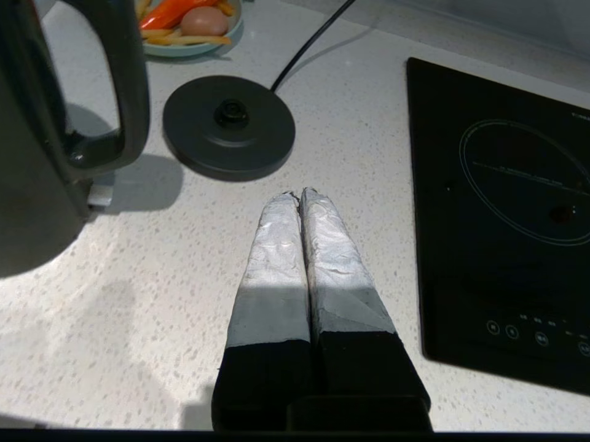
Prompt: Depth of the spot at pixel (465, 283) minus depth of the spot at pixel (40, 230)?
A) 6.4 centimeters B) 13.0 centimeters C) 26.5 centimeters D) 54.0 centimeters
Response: B) 13.0 centimeters

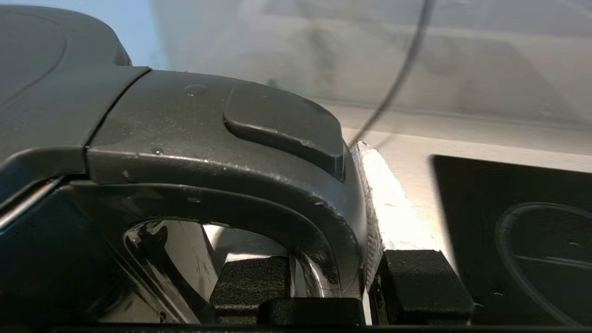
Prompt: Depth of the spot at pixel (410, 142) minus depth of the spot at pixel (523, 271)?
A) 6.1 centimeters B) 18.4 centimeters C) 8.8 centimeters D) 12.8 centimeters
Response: B) 18.4 centimeters

